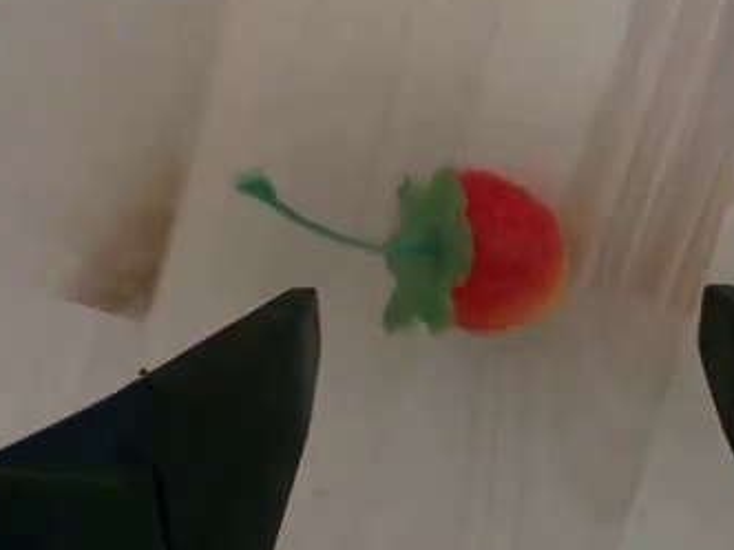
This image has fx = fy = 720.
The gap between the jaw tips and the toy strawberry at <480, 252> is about 11 mm.
